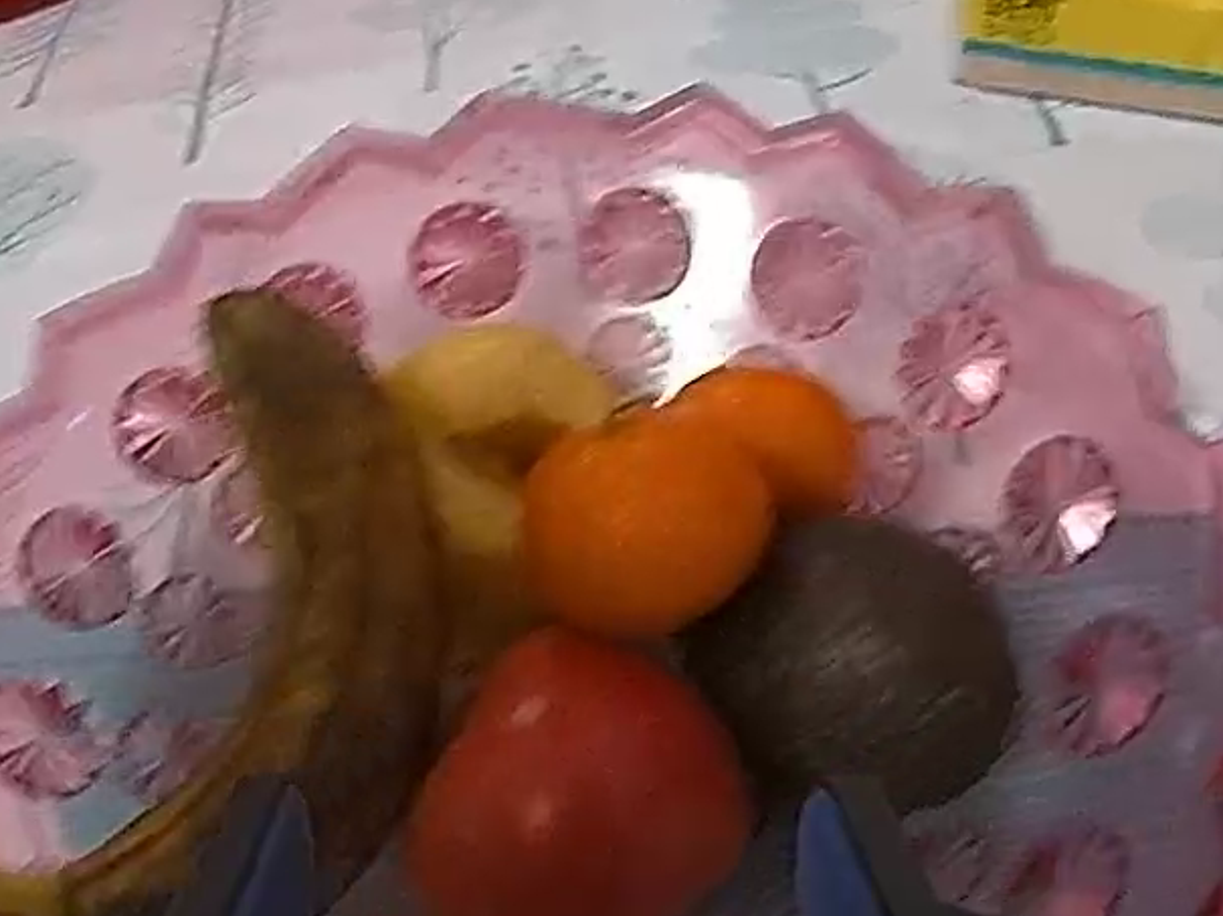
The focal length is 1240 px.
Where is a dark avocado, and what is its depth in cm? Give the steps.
Pixel: (854, 658)
Edge pixels: (779, 540), (951, 799)
Span in the image = sqrt((951 - 779)^2 + (799 - 540)^2) = 311 px
True span ≈ 5.6 cm
Distance from the camera = focal length * true span / span in the image = 1240 * 5.6 / 311 = 22.3 cm
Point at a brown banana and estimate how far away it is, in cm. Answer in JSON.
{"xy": [344, 548], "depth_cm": 21.3}
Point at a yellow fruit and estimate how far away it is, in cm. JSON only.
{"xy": [476, 385], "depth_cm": 25.2}
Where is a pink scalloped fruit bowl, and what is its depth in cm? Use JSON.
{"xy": [1133, 385], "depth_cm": 23.3}
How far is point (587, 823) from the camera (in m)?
0.197
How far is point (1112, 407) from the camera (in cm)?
23.6
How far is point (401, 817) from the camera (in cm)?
21.1
